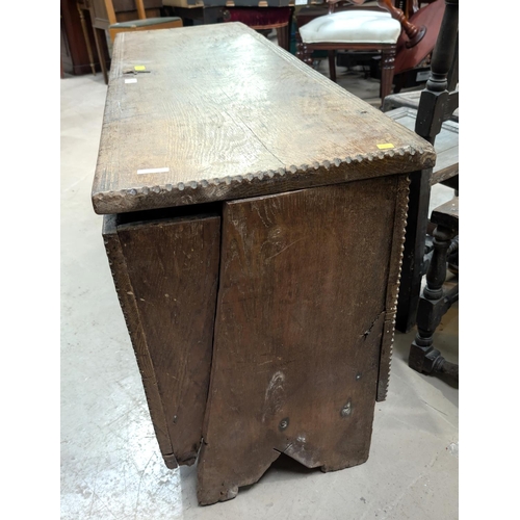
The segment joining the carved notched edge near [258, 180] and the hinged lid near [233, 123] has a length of 184 mm.
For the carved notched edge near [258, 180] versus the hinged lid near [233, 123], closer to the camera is the carved notched edge.
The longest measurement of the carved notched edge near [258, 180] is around 398 mm.
